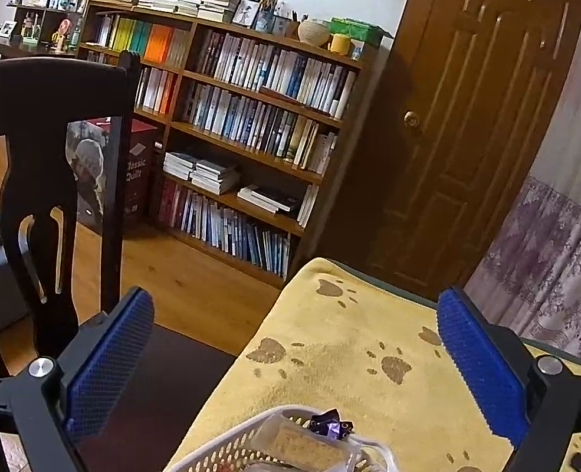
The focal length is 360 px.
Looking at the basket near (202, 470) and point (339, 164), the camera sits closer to the basket near (202, 470).
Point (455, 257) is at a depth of 1.7 meters.
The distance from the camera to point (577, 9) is 1.1 meters.
